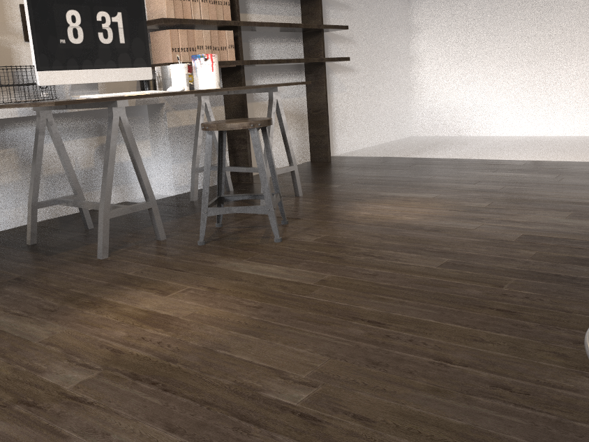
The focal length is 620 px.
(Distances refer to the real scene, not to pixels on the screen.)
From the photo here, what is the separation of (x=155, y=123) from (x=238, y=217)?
113 cm

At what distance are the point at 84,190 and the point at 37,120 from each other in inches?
31.4

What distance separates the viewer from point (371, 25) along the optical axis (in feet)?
18.8

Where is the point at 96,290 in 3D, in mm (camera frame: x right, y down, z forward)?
(-696, 245, 2175)

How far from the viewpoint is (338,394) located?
1.37 metres

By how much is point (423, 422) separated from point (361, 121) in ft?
15.4

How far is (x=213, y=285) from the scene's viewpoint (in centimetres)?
214

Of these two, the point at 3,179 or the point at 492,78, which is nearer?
the point at 3,179

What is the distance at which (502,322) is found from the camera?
5.52 feet

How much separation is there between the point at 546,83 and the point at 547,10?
65cm

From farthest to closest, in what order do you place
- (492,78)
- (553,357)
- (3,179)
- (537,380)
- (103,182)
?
(492,78) > (3,179) > (103,182) > (553,357) > (537,380)

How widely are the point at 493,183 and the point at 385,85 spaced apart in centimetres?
268

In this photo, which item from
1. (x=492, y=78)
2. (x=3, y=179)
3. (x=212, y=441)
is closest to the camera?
(x=212, y=441)

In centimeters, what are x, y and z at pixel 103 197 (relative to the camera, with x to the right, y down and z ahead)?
(-80, -10, 257)

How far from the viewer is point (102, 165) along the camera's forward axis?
372cm

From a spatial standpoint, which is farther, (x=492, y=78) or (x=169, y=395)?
(x=492, y=78)

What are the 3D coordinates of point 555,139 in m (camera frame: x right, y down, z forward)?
(2.30, -0.72, 5.46)

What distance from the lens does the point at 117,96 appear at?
99.5 inches

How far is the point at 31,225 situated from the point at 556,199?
101 inches

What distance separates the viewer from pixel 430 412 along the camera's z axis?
127 cm

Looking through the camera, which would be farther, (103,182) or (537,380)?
(103,182)

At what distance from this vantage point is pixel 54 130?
9.68 feet

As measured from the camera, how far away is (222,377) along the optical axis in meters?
1.48
